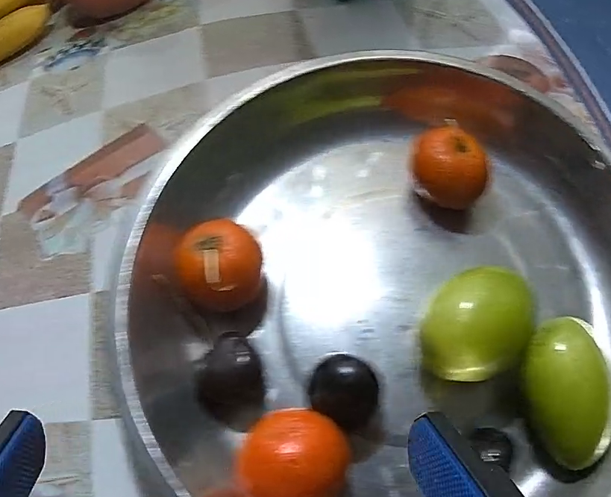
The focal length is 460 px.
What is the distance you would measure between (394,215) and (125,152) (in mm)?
148

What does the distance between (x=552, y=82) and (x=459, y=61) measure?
8.7cm

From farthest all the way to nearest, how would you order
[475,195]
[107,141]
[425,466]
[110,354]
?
[107,141], [475,195], [110,354], [425,466]

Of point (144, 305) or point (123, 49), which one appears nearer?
point (144, 305)

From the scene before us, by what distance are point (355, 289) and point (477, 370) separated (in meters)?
0.065

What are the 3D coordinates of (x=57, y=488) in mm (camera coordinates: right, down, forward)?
(-105, 104, 157)

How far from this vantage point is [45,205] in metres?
0.227

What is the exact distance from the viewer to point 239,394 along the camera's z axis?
160mm

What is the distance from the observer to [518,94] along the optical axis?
0.196 metres

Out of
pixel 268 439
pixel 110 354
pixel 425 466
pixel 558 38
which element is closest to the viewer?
pixel 425 466

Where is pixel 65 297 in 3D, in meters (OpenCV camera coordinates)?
(-0.116, 0.023, 0.200)

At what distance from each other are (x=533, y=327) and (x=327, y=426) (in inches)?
3.31

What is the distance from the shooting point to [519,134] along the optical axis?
0.669 ft

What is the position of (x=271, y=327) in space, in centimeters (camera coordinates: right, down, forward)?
(-1.4, 3.3, 18.7)

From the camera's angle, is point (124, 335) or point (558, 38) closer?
point (124, 335)

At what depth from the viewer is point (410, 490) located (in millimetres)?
154

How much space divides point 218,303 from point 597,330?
0.165 metres

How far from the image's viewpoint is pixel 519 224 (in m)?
0.200

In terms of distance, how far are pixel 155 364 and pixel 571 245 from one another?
0.192m

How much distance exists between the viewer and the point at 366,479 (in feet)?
0.514

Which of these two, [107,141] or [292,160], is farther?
[107,141]

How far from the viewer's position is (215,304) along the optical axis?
0.567 ft

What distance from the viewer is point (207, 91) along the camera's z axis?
251 millimetres
